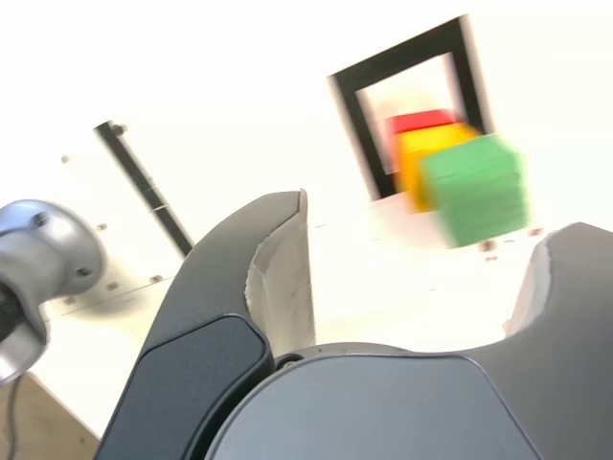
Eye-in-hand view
Based on this photo, what's the distance between the spot at <383, 210> and the spot at <179, 290> (mm)? Reply in plain English. Answer: The real-world distance between the spot at <383, 210> and the spot at <179, 290> is approximately 256 mm.
Check: the spot at <383, 210> nearer than 700 mm to camera? Answer: Yep
From the camera's point of view, is the spot at <301, 84> more than 500 mm away? Answer: Nope
quick q: the spot at <244, 130> farther from cam than the spot at <224, 333>? Answer: Yep
For this image, determine the depth of the spot at <179, 290>. I need it in mm. Reply in plain English. Answer: Judging by eye, the spot at <179, 290> is 81 mm from the camera.
How far into the scene is the spot at <132, 76>, counting from the camera (mm)? Reply in plain English. Answer: From the lens, the spot at <132, 76> is about 280 mm away.
Tell me how far into the scene the spot at <476, 58> sits, measured from the camera. I need it in mm. Reply in plain English. Answer: Seen from the camera, the spot at <476, 58> lies at a depth of 256 mm.
Distance, the spot at <301, 84> to the spot at <132, 76> (mm)? Reply in plain English. Answer: The estimated distance from the spot at <132, 76> to the spot at <301, 84> is 128 mm.
